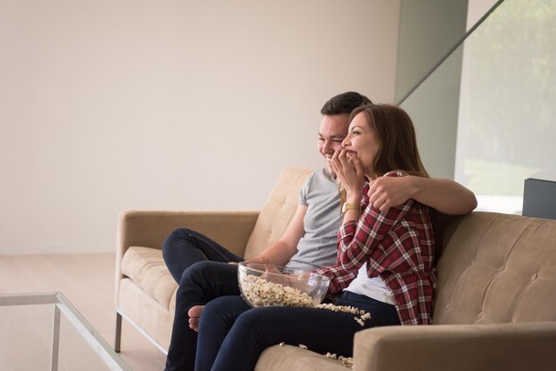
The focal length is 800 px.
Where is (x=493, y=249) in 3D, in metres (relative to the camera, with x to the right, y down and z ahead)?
(0.55, 0.16, 2.03)

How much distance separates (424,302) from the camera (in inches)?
80.8

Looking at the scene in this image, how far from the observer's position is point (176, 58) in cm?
590

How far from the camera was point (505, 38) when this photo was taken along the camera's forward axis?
3.82 m

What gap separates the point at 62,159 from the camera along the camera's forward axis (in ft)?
18.2

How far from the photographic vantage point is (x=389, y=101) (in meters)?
7.03

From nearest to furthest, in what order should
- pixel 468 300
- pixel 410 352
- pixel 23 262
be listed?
pixel 410 352 < pixel 468 300 < pixel 23 262

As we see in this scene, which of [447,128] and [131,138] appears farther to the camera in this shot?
[131,138]

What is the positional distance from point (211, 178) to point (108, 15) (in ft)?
4.64

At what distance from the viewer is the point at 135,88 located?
5.76 metres

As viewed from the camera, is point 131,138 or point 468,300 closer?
point 468,300

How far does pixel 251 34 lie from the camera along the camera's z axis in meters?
6.17

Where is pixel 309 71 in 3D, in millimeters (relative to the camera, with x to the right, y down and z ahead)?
(253, -917, 6477)

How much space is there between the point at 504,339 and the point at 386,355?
282 millimetres

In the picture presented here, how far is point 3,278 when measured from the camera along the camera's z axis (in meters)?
4.61

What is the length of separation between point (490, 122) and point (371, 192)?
6.77 ft

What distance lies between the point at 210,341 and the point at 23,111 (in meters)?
3.77

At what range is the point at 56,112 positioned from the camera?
18.1 ft

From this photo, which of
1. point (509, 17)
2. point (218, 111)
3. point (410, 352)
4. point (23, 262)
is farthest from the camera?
point (218, 111)

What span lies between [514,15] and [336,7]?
297 cm

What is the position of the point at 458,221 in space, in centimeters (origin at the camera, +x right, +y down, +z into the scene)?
(49, 10, 219)

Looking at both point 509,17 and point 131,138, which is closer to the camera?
point 509,17

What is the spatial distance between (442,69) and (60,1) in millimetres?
2682
